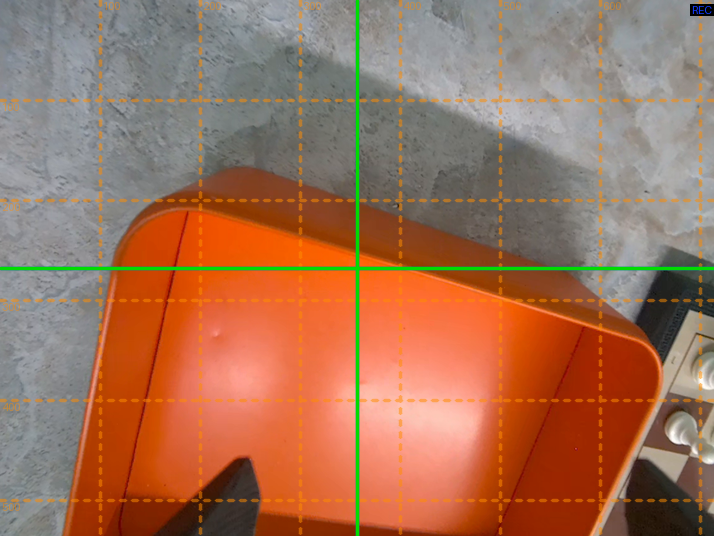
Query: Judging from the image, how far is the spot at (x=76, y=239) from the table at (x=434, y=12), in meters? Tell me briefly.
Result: It comes to 0.160m.
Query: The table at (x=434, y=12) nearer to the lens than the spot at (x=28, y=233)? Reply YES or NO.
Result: YES
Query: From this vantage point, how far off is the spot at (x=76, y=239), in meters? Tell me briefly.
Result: 0.187m from the camera.
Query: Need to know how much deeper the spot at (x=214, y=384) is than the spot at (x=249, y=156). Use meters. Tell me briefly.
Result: Around 0.027m, I think.
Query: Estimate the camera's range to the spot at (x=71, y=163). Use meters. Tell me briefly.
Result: Around 0.178m.
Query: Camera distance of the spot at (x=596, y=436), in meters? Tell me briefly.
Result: About 0.169m.
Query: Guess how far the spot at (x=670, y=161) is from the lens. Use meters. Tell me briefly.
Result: I'd say 0.172m.
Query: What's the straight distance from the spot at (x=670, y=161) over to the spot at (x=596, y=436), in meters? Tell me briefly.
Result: Roughly 0.122m in a straight line.
